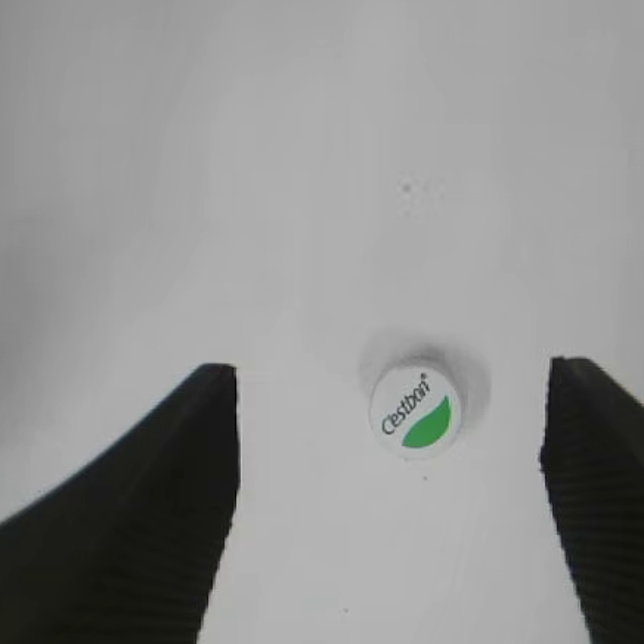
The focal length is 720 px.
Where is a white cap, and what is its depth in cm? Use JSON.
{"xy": [415, 399], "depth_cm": 23.0}
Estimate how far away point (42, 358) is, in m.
0.255
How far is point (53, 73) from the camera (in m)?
0.252
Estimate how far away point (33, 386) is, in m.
0.255
